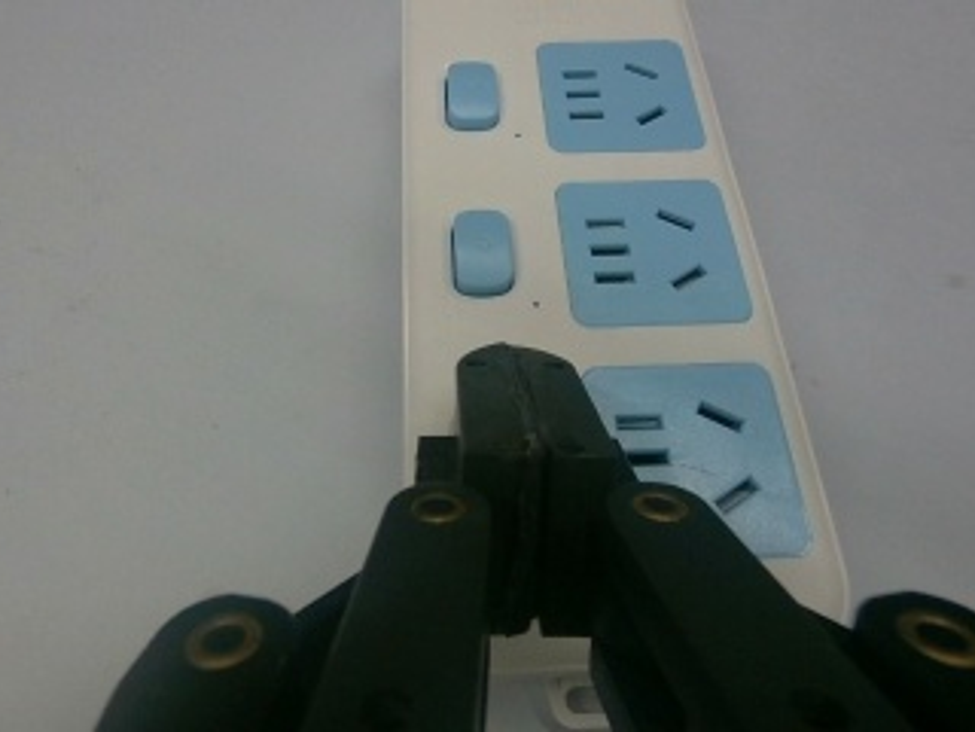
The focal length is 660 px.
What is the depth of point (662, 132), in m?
0.144
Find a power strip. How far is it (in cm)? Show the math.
Location: (583, 257)
Edge pixels: (408, 312), (770, 307)
Size in the image = sqrt((770 - 408)**2 + (312 - 307)**2) = 362 px
True size ~ 6.9 cm
Depth = focal length * true size / size in the image = 660 * 6.9 / 362 = 12.6 cm
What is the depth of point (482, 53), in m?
0.155
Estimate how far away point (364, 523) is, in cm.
13.6
